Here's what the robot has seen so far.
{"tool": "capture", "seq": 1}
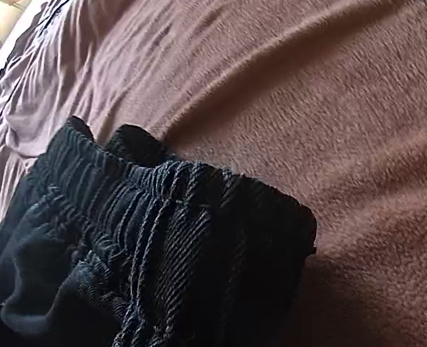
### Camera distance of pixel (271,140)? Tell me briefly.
Somewhere near 15.1 cm.

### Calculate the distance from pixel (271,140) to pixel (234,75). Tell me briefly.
Straight line: 4.1 cm.

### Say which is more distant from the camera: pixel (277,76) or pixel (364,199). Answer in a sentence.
That's pixel (277,76).

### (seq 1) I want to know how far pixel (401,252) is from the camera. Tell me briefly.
Around 10.2 cm.

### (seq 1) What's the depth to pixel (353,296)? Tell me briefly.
Looks like 10.5 cm.

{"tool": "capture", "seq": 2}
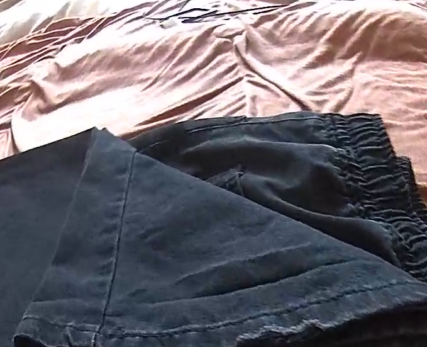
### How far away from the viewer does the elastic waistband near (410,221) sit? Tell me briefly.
24.8 cm or so.

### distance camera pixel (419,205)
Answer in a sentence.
It's 26.5 cm away.

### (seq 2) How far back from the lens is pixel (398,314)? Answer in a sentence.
The camera is 16.5 cm from pixel (398,314).

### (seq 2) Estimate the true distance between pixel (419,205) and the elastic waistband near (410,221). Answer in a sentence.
It comes to 2.5 cm.

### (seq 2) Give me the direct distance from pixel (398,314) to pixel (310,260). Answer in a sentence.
That's roughly 5.9 cm.

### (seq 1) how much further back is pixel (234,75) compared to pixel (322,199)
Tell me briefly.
Just about 5.0 cm.

